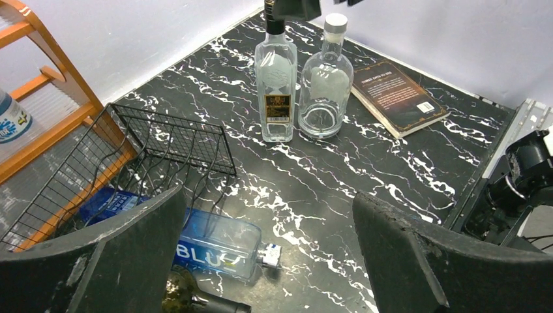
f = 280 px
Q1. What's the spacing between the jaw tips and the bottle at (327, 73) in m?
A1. Distance is 0.371m.

